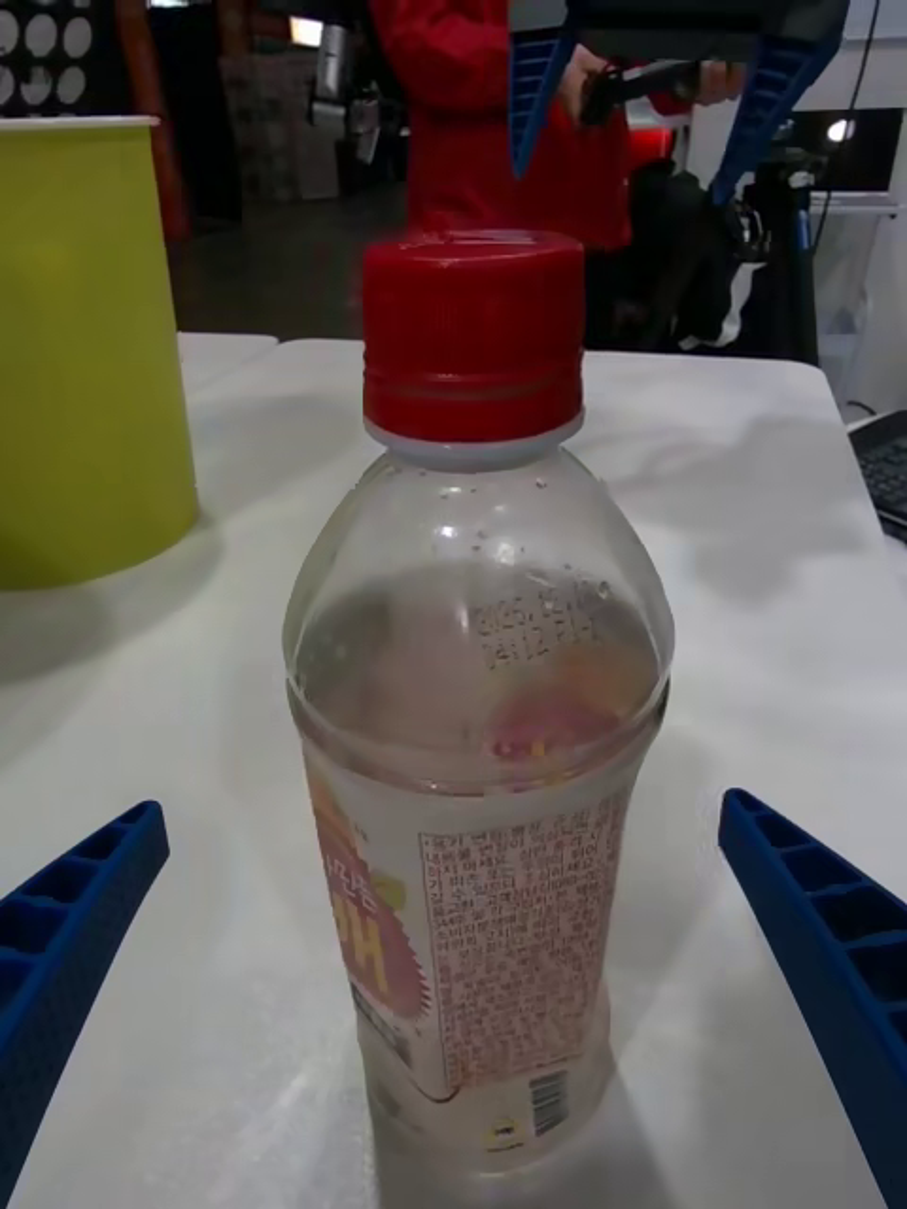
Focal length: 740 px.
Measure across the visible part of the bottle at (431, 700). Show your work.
Actual size ≈ 6.1 cm
Endpoints: (288, 682), (659, 729)
Apparent size = √((659 - 288)² + (729 - 682)²) = 374 px
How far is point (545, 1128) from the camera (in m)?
0.178
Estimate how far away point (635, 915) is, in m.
0.245
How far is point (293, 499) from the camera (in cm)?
51.8
